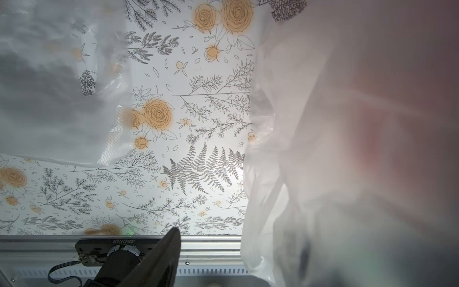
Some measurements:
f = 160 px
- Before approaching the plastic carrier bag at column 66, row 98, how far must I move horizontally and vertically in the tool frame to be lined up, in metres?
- Move the gripper 0.243 m left and 0.036 m up.
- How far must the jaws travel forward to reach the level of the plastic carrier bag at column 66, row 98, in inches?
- Looks like 6.9 in.
